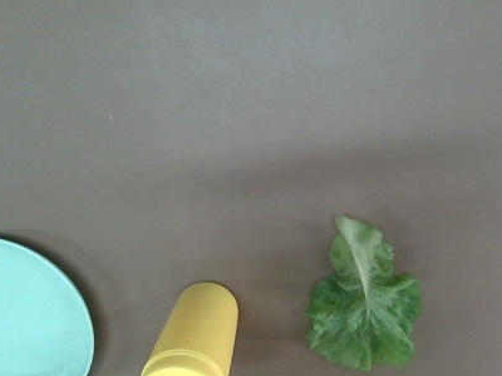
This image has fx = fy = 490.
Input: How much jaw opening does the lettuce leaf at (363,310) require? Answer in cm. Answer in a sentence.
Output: It measures about 11.0 cm.
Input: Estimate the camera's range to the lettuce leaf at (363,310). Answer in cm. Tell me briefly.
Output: Roughly 48.4 cm.
